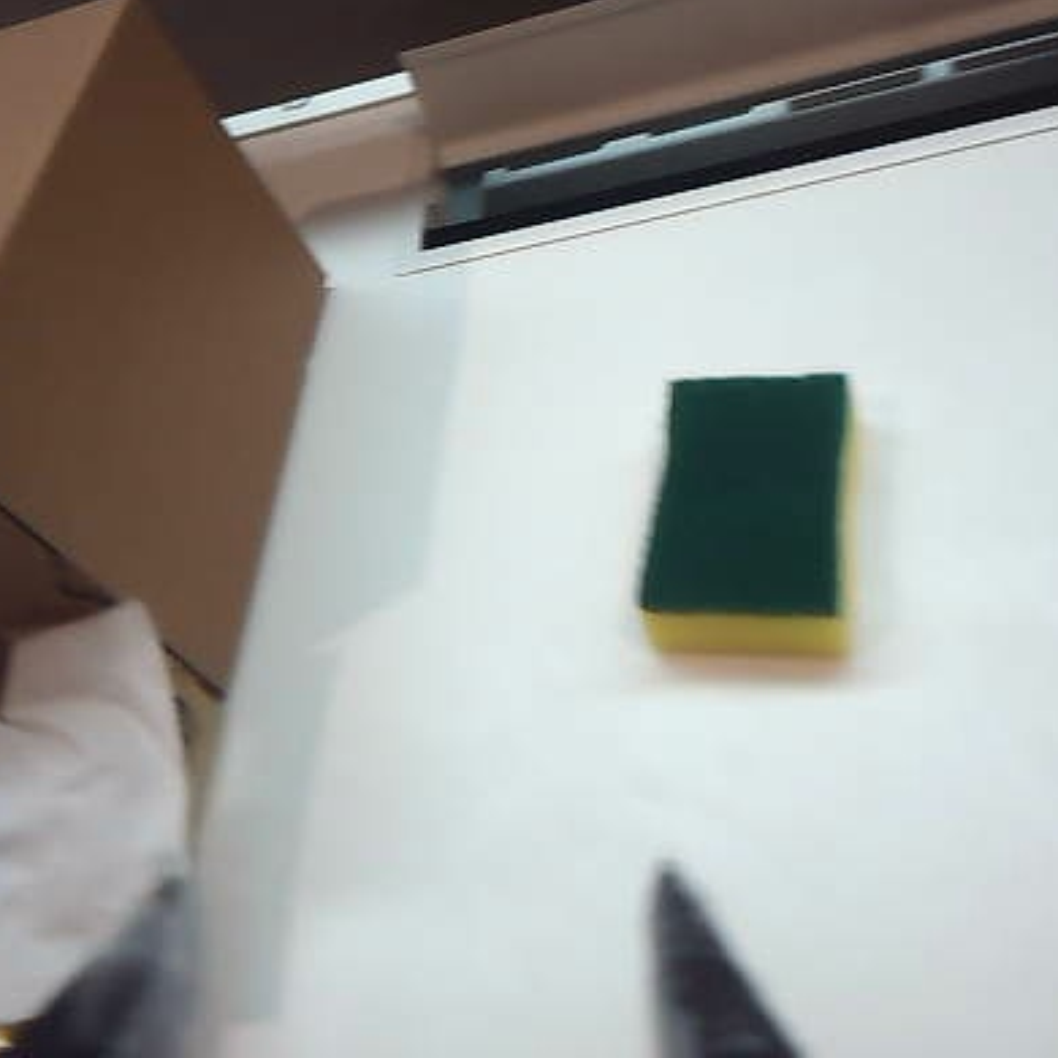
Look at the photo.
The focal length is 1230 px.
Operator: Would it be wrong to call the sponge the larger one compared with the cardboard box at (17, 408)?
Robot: yes
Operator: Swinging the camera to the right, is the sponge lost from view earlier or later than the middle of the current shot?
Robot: later
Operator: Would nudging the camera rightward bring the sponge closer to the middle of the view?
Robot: yes
